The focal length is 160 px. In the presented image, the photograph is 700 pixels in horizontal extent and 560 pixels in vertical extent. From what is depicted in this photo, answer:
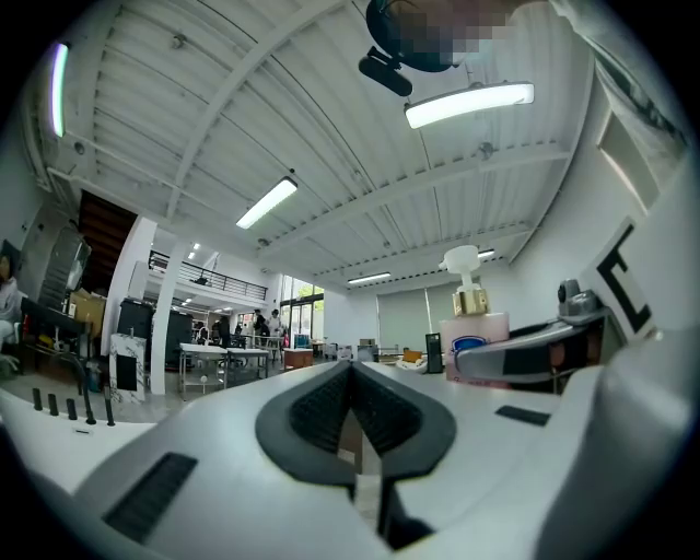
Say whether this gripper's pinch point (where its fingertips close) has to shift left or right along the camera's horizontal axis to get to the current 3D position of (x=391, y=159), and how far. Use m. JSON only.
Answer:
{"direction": "right", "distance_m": 0.490}

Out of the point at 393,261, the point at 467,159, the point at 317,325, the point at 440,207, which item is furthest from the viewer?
the point at 317,325

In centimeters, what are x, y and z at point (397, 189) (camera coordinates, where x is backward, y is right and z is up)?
(-190.4, 62.9, 113.4)

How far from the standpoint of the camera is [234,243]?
3.113 meters

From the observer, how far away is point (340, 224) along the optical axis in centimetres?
281.7

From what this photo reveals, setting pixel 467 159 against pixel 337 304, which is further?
pixel 337 304

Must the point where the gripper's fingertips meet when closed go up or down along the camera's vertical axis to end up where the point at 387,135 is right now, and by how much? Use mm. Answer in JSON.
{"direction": "up", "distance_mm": 1540}

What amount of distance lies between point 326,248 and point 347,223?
990 millimetres

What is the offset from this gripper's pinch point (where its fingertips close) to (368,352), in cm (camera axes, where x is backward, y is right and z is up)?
(-483.5, 62.6, -228.4)

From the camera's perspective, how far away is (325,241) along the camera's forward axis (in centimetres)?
332.1

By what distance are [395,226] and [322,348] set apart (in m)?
5.098

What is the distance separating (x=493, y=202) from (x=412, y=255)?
1936 mm

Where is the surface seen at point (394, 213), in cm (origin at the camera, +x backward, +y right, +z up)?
(-253.9, 75.5, 106.3)

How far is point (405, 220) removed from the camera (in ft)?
8.819

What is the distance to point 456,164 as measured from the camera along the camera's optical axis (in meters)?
1.527

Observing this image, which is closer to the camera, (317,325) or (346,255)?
(346,255)

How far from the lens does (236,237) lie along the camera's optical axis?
3.063 metres

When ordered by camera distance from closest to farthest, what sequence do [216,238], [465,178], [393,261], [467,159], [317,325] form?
[467,159], [465,178], [216,238], [393,261], [317,325]

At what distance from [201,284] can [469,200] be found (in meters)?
8.774

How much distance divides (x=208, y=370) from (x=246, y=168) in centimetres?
332.9

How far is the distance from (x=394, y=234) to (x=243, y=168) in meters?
2.690

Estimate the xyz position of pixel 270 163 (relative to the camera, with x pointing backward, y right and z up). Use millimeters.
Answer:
(-1638, -923, 1384)

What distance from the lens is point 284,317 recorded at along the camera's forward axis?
611.4 centimetres

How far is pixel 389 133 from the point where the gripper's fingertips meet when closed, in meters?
2.029

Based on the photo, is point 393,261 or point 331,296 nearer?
point 393,261

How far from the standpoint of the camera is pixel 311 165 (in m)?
1.720

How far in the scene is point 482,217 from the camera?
95.35 inches
